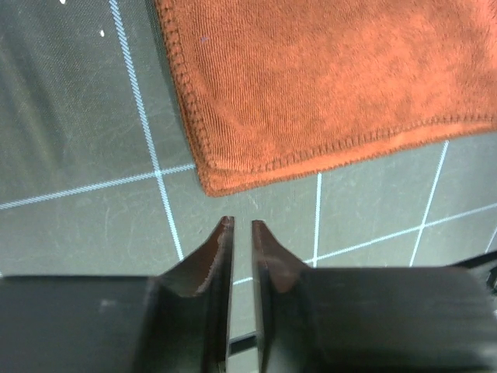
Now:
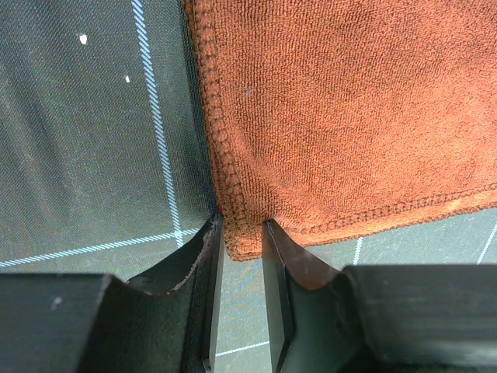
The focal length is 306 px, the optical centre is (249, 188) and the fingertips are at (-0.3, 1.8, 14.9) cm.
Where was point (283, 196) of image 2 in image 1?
[241, 131]
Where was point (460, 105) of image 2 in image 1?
[387, 46]
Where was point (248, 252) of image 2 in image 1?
[221, 188]
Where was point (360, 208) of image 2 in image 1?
[314, 143]
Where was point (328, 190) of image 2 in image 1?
[282, 127]
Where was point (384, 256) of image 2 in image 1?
[344, 193]
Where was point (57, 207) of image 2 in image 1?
[52, 150]
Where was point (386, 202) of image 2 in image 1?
[336, 137]
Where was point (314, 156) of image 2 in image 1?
[267, 96]
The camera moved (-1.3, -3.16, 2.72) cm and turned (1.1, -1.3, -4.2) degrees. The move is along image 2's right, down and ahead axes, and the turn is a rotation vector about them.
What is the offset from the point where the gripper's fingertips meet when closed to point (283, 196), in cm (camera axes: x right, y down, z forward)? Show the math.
In image 1: (241, 131)
Lens distortion: small
Without the rotation = (241, 131) rotated by (-1.1, 1.3, 4.2) degrees = (252, 137)
Shift in y = 137 - 196 = -59 px
Pixels from centre = 137 - 188 = -51 px
Depth = (focal length * move down - pixels from centre * move ahead) / shift = (306 * (-3.16) - (-51) * 2.72) / (-59) = (-966.96 - (-138.72)) / (-59) = -828.24 / (-59) = 14.0 cm
Right of the camera = (x - centre x) * depth / focal length = (283 - 249) * 14.0 / 306 = 1.6 cm
Down from the camera = (y - centre y) * depth / focal length = (196 - 188) * 14.0 / 306 = 0.4 cm
From the fingertips = (right, down, depth) - fingertips = (1.6, 0.4, 14.0) - (-0.3, 1.8, 14.9) = (1.9, -1.4, -0.9) cm
Between the fingers? maybe
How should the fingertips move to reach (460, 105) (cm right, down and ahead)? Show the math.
In image 1: (387, 46)
Lens distortion: small
Without the rotation = (387, 46) rotated by (-1.1, 1.3, 4.2) degrees = (404, 62)
Shift in x = 404 - 460 = -56 px
Pixels from centre = 404 - 249 = 155 px
Depth = (focal length * move right - pixels from centre * move ahead) / shift = (306 * (-1.3) - 155 * 2.72) / (-56) = (-397.8 - 421.6) / (-56) = -819.4 / (-56) = 14.6 cm
Right of the camera = (x - centre x) * depth / focal length = (460 - 249) * 14.6 / 306 = 10.1 cm
Down from the camera = (y - centre y) * depth / focal length = (105 - 188) * 14.6 / 306 = -4.0 cm
From the fingertips = (right, down, depth) - fingertips = (10.1, -4.0, 14.6) - (-0.3, 1.8, 14.9) = (10.4, -5.8, -0.3) cm
Between the fingers? no
